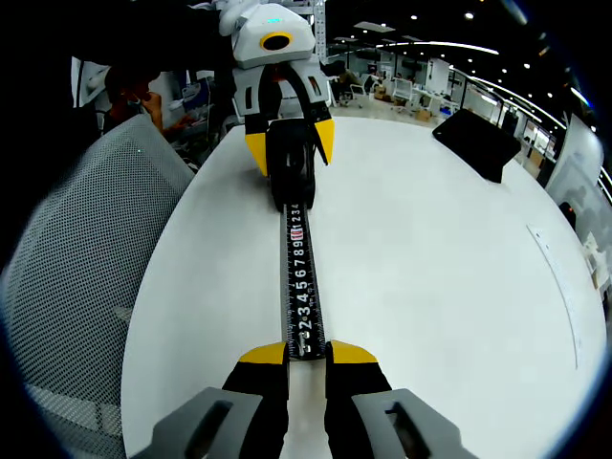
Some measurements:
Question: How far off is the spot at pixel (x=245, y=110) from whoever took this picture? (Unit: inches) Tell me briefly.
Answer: The spot at pixel (x=245, y=110) has a depth from the camera of 6.8 inches.

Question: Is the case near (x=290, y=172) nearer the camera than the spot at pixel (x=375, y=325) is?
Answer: Nope

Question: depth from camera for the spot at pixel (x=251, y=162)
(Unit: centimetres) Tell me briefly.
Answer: The z-distance from the camera to the spot at pixel (x=251, y=162) is 30.5 centimetres.

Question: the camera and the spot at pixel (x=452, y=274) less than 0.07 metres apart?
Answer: Nope

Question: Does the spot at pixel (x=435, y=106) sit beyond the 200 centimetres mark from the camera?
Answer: Yep

